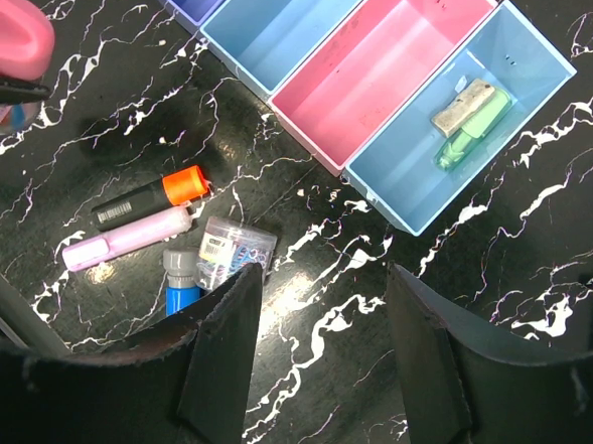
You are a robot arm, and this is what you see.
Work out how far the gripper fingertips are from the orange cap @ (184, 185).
0.235 m

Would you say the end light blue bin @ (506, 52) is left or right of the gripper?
right

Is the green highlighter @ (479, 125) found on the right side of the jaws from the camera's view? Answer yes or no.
yes

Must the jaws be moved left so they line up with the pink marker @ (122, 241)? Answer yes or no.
yes

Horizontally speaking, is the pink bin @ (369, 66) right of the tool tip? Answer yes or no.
yes

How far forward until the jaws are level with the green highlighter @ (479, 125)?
0.201 m

